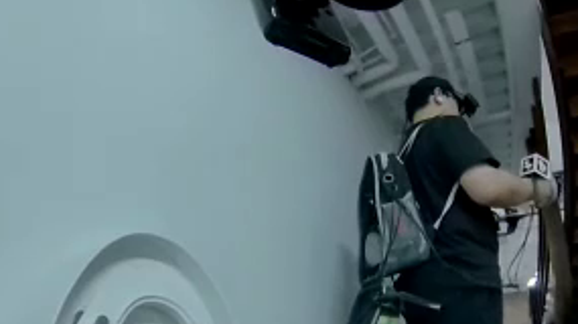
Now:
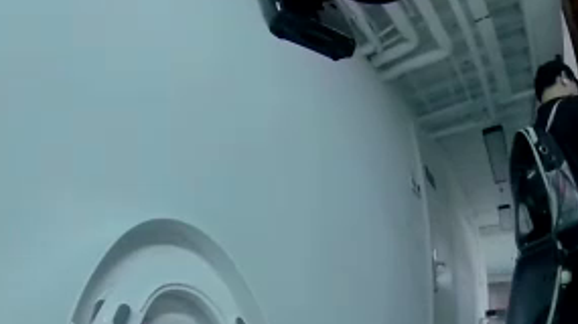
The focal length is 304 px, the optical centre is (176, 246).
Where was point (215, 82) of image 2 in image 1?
[198, 100]
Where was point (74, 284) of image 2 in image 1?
[54, 295]
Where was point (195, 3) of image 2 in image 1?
[182, 21]
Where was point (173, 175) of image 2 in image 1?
[153, 190]
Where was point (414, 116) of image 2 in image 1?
[394, 134]
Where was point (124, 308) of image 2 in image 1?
[103, 319]
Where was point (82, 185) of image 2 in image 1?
[65, 199]
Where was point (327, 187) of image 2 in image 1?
[303, 203]
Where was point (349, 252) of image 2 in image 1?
[323, 266]
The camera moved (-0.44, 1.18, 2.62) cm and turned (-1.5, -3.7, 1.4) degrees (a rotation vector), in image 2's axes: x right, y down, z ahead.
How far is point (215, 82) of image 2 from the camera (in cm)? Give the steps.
Match in image 1: (198, 100)
Lens distortion: too large to triangulate
Depth by eye ≈ 75.2 cm
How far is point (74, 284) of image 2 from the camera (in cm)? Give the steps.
Match in image 1: (54, 295)
Lens distortion: small
Without the rotation = (54, 295) rotated by (1.5, 3.7, -1.4) degrees = (78, 288)
Parallax in x = 78 − 74 = 4 px, too small to triangulate
Depth by eye ≈ 48.5 cm
